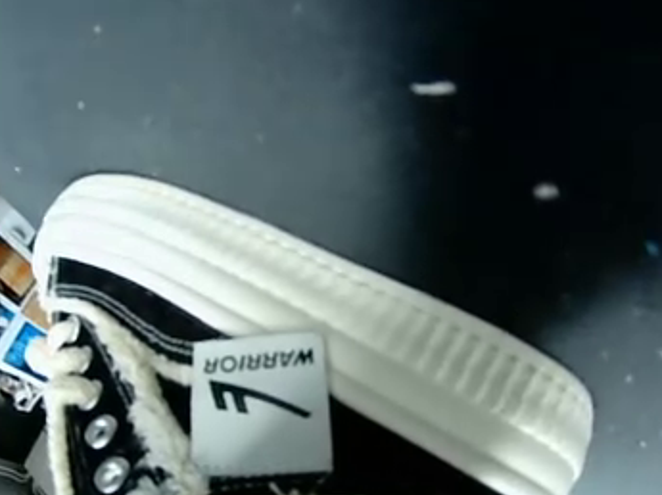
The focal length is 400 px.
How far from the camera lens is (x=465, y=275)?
8.7cm

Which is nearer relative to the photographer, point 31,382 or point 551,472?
point 551,472

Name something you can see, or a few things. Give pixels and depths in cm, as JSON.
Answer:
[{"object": "ribbed white sole", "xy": [417, 353], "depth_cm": 9.5}]

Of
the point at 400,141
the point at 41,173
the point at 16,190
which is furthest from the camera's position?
the point at 16,190

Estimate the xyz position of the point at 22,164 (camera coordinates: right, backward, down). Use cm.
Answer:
(-18.7, -19.4, -6.3)

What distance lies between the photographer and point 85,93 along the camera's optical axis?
100mm

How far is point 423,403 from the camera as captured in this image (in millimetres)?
89

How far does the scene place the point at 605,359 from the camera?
7.7 cm

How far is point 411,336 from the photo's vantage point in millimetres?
98

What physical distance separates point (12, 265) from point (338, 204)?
9.832ft

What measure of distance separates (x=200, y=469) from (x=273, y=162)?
0.263 ft

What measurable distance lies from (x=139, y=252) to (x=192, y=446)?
0.210ft

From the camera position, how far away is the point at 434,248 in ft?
0.282

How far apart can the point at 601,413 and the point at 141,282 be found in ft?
0.492

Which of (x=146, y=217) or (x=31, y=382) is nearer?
(x=146, y=217)

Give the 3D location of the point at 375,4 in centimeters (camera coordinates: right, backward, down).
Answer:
(0.7, -4.9, -3.4)

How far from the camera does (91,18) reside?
7.1 cm

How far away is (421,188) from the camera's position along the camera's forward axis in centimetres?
7.4
